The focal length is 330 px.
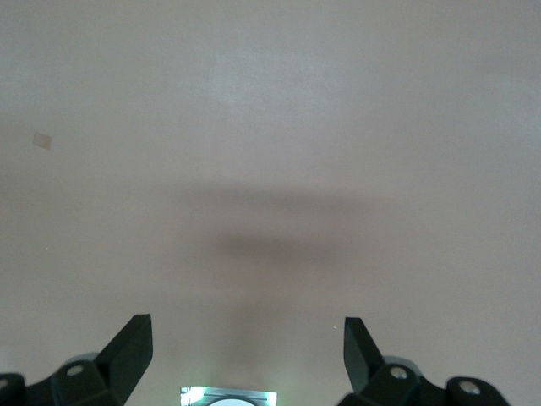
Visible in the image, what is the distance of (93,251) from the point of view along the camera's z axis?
1.961ft

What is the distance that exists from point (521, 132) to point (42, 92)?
81.3 centimetres

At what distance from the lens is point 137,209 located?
1.907 ft

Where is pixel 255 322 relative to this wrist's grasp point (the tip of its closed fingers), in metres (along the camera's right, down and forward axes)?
(-0.022, 0.171, 0.472)

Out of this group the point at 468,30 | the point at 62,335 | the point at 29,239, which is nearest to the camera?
the point at 468,30

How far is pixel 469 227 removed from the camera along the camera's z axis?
1.965ft

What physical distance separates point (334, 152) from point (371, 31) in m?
0.200

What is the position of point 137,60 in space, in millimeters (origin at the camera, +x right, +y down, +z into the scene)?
(-219, -233, 526)

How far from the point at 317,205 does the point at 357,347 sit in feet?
1.529

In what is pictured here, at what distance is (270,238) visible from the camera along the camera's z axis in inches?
23.52

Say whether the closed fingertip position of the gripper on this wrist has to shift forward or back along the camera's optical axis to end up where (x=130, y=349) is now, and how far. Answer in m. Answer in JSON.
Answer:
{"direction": "back", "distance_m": 0.036}

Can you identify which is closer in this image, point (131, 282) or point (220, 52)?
point (220, 52)

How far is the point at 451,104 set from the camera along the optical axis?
549mm

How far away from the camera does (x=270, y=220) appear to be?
589 mm

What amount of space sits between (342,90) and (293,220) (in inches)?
9.29

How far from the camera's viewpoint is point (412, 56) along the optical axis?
53.1cm

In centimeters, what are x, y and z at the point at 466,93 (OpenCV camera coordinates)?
(32.6, -18.7, 54.6)

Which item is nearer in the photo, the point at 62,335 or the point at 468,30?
the point at 468,30

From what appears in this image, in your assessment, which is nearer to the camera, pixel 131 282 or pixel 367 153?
pixel 367 153

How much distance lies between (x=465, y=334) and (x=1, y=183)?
914 mm

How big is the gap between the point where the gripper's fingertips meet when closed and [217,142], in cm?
43.5

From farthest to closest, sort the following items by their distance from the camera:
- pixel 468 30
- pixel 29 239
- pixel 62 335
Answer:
pixel 62 335 > pixel 29 239 > pixel 468 30

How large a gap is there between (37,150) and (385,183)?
1.985 ft

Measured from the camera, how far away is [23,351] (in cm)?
64.1

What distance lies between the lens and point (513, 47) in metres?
0.531

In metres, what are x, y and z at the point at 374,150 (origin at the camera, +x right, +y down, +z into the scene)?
(0.175, -0.092, 0.565)

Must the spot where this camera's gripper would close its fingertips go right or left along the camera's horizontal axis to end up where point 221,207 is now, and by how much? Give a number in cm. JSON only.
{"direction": "left", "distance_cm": 8.1}
